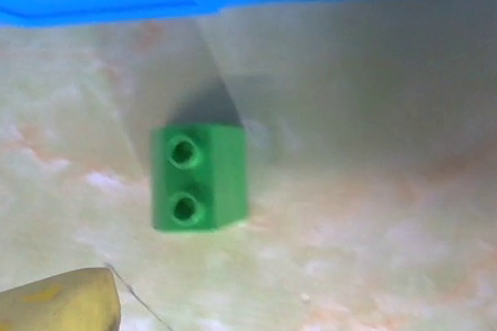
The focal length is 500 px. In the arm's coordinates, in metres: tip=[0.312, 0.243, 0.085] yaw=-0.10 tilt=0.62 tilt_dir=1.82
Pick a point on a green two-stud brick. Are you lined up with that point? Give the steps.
Green two-stud brick: at (198, 178)
Where the gripper would land if lowered vertically: (365, 233)
Gap right in the image ~ -0.043 m
Gap up in the image ~ 0.020 m
Image right, in the arm's axes = (cos(yaw), sin(yaw)) = (cos(-0.10), sin(-0.10)) = (0.995, -0.100)
Image up, in the arm's axes = (-sin(yaw), cos(yaw)) = (0.100, 0.995)
Move = gap right * image right + gap up * image up = -0.043 * (0.995, -0.100) + 0.020 * (0.100, 0.995) = (-0.041, 0.024) m
Target = tip + move = (0.312, 0.243) + (-0.041, 0.024) = (0.271, 0.267) m
Length of the move = sqrt((-0.041)**2 + 0.024**2) = 0.048 m
Lined up (within 0.02 m)? 0.048 >= 0.02, so no
